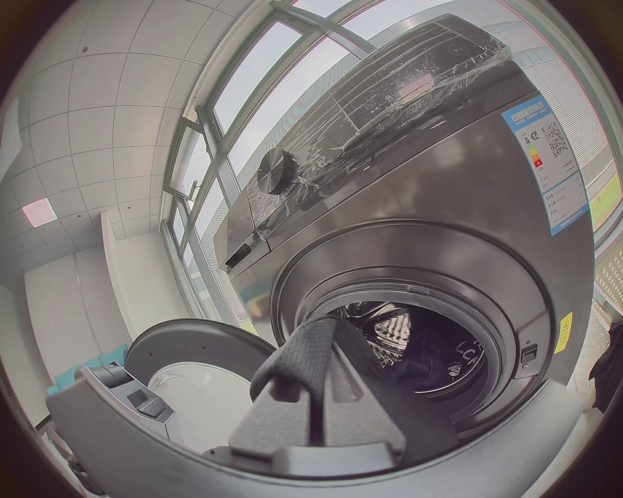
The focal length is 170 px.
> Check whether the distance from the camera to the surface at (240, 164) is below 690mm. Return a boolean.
False
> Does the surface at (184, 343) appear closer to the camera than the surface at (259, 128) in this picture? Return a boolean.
True
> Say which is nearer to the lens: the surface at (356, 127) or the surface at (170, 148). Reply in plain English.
The surface at (356, 127) is nearer the lens.
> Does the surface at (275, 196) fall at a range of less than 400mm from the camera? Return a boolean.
True
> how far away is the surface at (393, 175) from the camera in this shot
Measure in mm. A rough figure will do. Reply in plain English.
About 132mm from the camera.
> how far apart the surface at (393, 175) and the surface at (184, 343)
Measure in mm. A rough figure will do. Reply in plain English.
~414mm
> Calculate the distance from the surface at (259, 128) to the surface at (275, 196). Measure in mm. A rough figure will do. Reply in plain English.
They're about 1441mm apart.
